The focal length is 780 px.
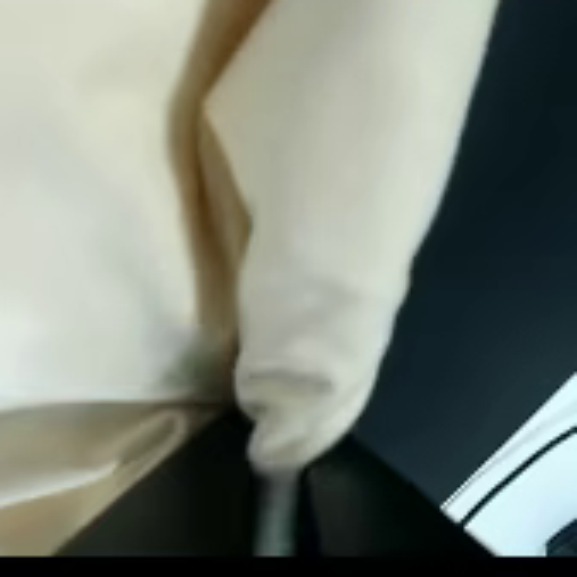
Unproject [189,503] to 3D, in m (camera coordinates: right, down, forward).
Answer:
(-0.014, 0.031, 0.112)

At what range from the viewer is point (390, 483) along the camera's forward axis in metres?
0.12

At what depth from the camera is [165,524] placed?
0.10 metres

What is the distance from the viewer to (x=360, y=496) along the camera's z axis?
11.7 cm

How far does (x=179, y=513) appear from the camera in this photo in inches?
4.28

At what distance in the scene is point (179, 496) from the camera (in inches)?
4.52

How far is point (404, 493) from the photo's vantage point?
4.63 inches

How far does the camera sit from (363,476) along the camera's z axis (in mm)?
126

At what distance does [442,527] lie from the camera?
0.348ft

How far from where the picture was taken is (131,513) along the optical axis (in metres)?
0.11
